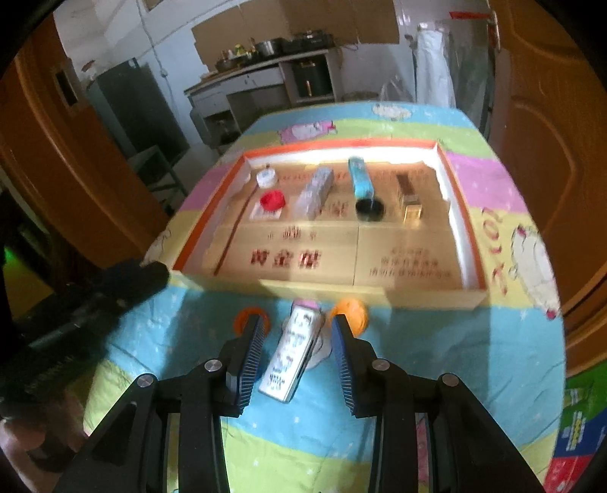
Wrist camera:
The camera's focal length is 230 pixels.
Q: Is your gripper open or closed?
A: My gripper is open, with a gap between its two jaws.
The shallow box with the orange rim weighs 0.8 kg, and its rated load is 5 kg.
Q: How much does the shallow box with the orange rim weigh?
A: The shallow box with the orange rim weighs 0.8 kg.
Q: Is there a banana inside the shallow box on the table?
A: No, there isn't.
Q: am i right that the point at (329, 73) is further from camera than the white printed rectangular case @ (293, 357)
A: yep
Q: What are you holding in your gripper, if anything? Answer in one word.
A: Nothing
